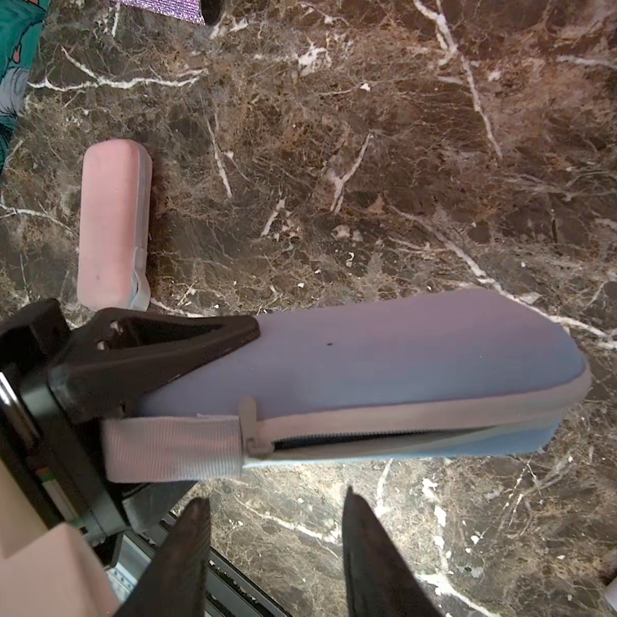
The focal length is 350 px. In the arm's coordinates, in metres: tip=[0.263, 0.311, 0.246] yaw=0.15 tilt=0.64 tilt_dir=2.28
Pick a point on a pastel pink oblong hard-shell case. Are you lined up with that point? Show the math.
Pastel pink oblong hard-shell case: at (112, 284)
Spot straight below the gripper: (367, 396)
Offset right in the image ~ -0.250 m
Offset up in the image ~ 0.098 m
Image right, in the arm's axes = (cos(yaw), sin(yaw)) = (cos(0.15), sin(0.15)) = (0.989, 0.149)
Image up, in the arm's axes = (-sin(yaw), cos(yaw)) = (-0.149, 0.989)
Move = offset right * image right + offset up * image up = -0.250 * (0.989, 0.149) + 0.098 * (-0.149, 0.989) = (-0.262, 0.060) m
Target = tip + move = (0.263, 0.311) + (-0.262, 0.060) = (0.001, 0.371) m
Length of the move = sqrt((-0.262)**2 + 0.060**2) = 0.269 m
Lined up (within 0.02 m)? 0.269 >= 0.02, so no
